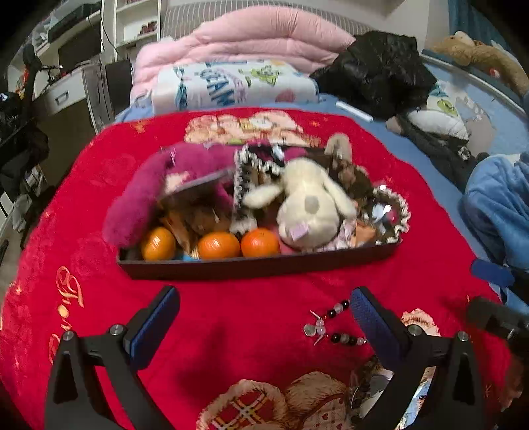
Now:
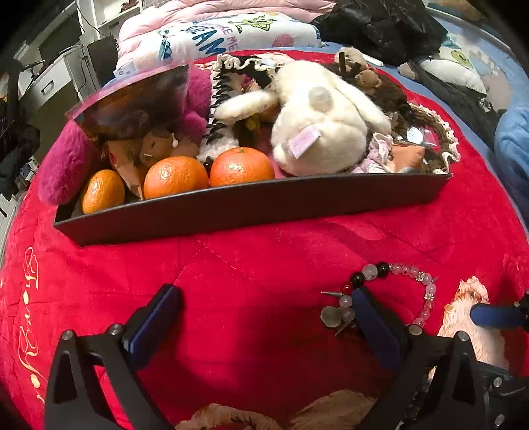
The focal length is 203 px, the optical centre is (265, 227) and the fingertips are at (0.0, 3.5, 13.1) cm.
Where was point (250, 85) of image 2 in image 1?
[264, 176]
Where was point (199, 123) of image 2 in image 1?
[228, 201]
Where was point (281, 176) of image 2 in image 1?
[282, 245]
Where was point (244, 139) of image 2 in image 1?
[259, 216]
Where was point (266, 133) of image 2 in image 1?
[274, 211]
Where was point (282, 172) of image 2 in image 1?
[284, 244]
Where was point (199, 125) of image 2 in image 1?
[228, 202]
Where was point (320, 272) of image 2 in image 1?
[306, 306]
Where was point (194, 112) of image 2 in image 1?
[223, 189]
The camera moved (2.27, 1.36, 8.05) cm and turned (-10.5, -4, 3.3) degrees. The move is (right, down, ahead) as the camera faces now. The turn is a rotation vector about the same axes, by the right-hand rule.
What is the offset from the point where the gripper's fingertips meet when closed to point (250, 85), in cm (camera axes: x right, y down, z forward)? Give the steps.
Same point in image 1: (264, 176)
Lens distortion: too large to triangulate
Estimated depth ≈ 14.9 cm
Right of the camera ≈ -1.3 cm
Down from the camera ≈ -12.6 cm
From the fingertips = (right, down, depth) - fingertips = (-1.3, -12.6, 14.9) - (0.0, 3.5, 13.1) = (-1.3, -16.1, 1.8) cm
Between the fingers? no
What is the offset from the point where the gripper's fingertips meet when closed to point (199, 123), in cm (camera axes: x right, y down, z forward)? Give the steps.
Same point in image 1: (228, 201)
Lens distortion: too large to triangulate
Estimated depth ≈ 13.8 cm
Right of the camera ≈ -5.1 cm
Down from the camera ≈ -8.1 cm
From the fingertips = (right, down, depth) - fingertips = (-5.1, -8.1, 13.8) - (0.0, 3.5, 13.1) = (-5.1, -11.6, 0.7) cm
Between the fingers? no
